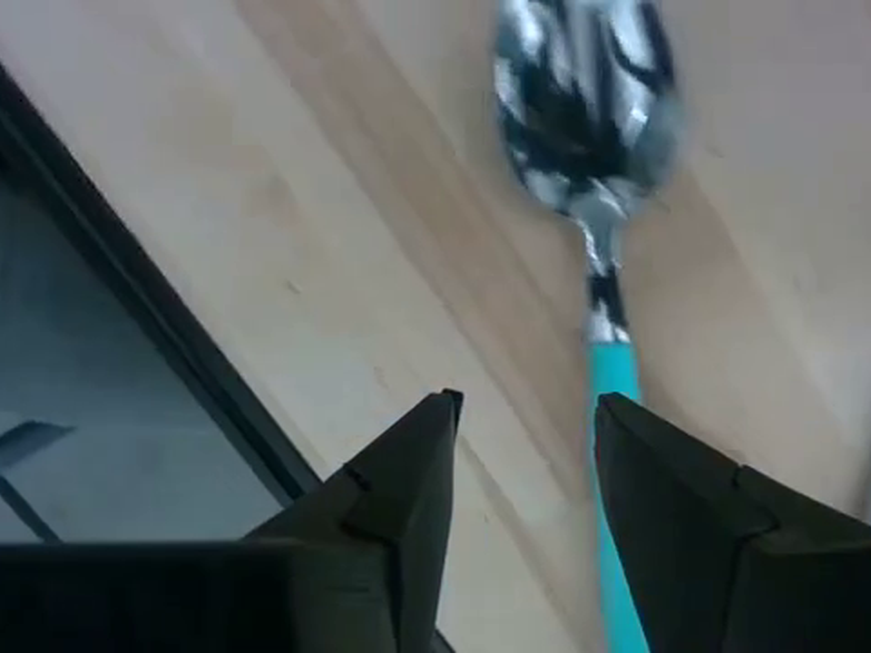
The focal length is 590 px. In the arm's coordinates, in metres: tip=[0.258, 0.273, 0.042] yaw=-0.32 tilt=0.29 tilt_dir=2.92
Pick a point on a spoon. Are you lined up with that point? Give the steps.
Spoon: at (583, 69)
Where the gripper would land: (575, 331)
Error right in the image ≈ -0.001 m
Error up in the image ≈ 0.062 m
Image right, in the arm's axes = (cos(yaw), sin(yaw)) = (cos(-0.32), sin(-0.32)) = (0.949, -0.315)
Image up, in the arm's axes = (-sin(yaw), cos(yaw)) = (0.315, 0.949)
Move = error right * image right + error up * image up = -0.001 * (0.949, -0.315) + 0.062 * (0.315, 0.949) = (0.019, 0.059) m
New position = tip + move = (0.258, 0.273) + (0.019, 0.059) = (0.277, 0.332) m
Length of the move = sqrt(0.019^2 + 0.059^2) = 0.062 m
Lined up (within 0.02 m)? 0.062 >= 0.02, so no
